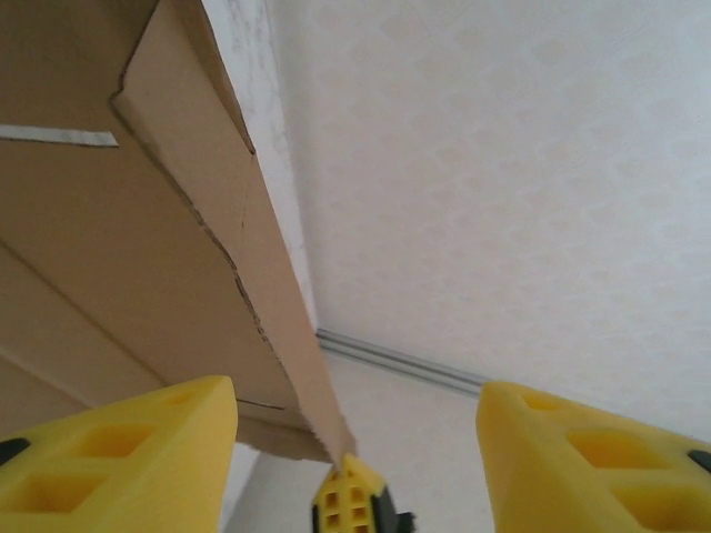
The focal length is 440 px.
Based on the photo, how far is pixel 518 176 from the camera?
18.77 inches

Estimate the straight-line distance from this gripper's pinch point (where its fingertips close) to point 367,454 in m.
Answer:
0.754

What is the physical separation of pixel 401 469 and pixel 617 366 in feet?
1.289

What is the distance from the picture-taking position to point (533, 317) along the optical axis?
0.644 metres

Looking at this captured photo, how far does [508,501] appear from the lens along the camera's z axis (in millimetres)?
78

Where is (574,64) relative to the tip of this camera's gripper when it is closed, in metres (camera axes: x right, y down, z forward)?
(0.191, -0.204, 0.280)

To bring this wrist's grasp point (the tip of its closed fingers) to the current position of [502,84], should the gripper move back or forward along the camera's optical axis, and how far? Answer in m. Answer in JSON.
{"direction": "forward", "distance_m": 0.315}

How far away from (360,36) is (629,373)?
61.9 cm

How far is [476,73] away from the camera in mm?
412

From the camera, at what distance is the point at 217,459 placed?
8.5 cm

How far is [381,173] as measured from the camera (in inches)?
21.56

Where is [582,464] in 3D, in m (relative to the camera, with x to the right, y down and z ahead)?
(0.032, 0.028, 0.061)

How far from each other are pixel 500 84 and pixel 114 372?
41.3 centimetres

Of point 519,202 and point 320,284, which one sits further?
point 320,284

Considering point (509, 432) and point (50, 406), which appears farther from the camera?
point (50, 406)

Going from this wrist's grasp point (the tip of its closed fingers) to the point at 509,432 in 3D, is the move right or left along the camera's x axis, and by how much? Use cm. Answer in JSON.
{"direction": "right", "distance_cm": 2.7}

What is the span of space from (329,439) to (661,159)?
393 millimetres

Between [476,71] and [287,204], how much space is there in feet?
0.927

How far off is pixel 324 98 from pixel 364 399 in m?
0.577

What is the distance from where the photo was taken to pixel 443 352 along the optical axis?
2.689 ft

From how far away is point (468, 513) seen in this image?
0.715m

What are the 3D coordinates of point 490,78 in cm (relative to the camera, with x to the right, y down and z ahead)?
(13.0, -17.7, 41.0)

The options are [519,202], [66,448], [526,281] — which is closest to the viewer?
[66,448]

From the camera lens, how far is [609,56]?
0.361 metres

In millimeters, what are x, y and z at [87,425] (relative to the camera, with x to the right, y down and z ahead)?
(-43, 26, 69)

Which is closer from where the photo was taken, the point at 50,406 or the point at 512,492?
the point at 512,492

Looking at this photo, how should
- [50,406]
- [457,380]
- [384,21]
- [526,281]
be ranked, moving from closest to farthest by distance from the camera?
[50,406] < [384,21] < [526,281] < [457,380]
